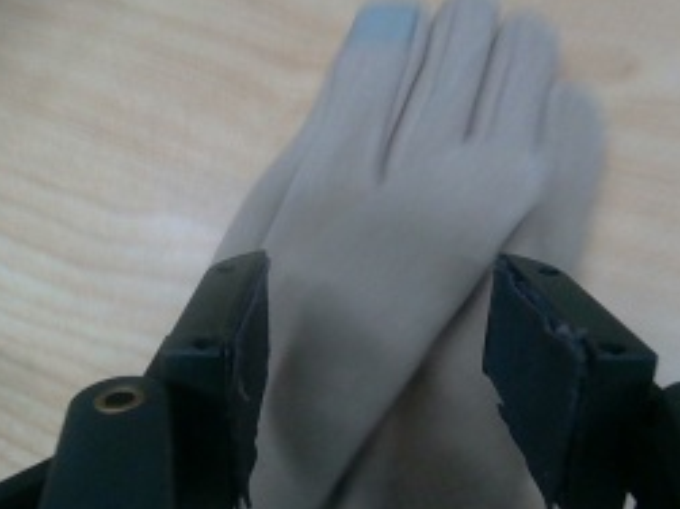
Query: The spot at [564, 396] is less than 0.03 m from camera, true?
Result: no
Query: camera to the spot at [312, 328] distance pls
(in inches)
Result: 4 in
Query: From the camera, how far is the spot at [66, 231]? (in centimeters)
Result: 16 cm
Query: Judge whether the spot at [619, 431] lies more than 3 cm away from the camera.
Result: yes
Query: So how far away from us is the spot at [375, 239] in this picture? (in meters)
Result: 0.12 m
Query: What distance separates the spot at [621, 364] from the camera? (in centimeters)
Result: 7 cm
